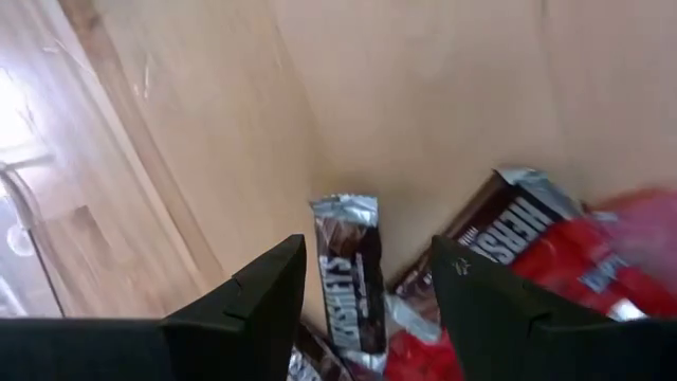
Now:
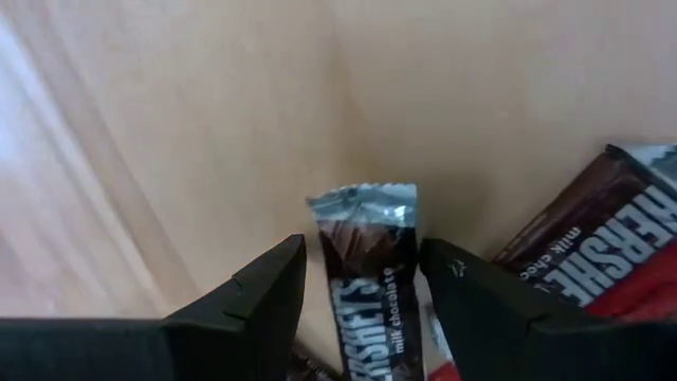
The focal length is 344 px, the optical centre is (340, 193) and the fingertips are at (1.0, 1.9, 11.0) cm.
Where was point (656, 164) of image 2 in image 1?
[520, 183]
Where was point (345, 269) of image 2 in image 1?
[329, 250]
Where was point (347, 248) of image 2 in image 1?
[331, 236]
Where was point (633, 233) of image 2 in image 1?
[512, 231]
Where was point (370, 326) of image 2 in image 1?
[345, 293]
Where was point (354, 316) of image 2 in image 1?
[334, 285]
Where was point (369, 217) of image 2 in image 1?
[347, 217]
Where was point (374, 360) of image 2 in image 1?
[347, 319]
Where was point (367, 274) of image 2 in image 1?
[343, 256]
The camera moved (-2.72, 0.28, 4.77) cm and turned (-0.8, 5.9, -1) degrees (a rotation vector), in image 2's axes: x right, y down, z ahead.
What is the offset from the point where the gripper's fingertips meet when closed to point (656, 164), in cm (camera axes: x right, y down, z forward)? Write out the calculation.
In image 1: (520, 183)
Lens distortion: small
Without the rotation = (520, 183) rotated by (0.8, -5.9, 1) degrees = (477, 181)
Parallax in x = 477 − 656 = -179 px
Pixels from centre = 477 − 340 = 137 px
Depth = (focal length × move right − pixels from centre × move ahead) / parallax = (344 × (-2.72) − 137 × 4.77) / (-179) = (-935.68 − 653.49) / (-179) = -1589.17 / (-179) = 8.9 cm
Right of the camera ≈ 8.3 cm
Down from the camera ≈ -0.8 cm
From the fingertips = (right, down, depth) − fingertips = (8.3, -0.8, 8.9) − (1.0, 1.9, 11.0) = (7.3, -2.7, -2.1) cm
Between the fingers? no
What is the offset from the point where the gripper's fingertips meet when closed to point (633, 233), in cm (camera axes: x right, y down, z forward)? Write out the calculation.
In image 1: (512, 231)
Lens distortion: small
Without the rotation = (512, 231) rotated by (0.8, -5.9, 1) degrees = (469, 227)
Parallax in x = 469 − 633 = -164 px
Pixels from centre = 469 − 340 = 129 px
Depth = (focal length × move right − pixels from centre × move ahead) / parallax = (344 × (-2.72) − 129 × 4.77) / (-164) = (-935.68 − 615.33) / (-164) = -1551.01 / (-164) = 9.5 cm
Right of the camera ≈ 8.2 cm
Down from the camera ≈ 1.1 cm
From the fingertips = (right, down, depth) − fingertips = (8.2, 1.1, 9.5) − (1.0, 1.9, 11.0) = (7.2, -0.8, -1.5) cm
Between the fingers? no
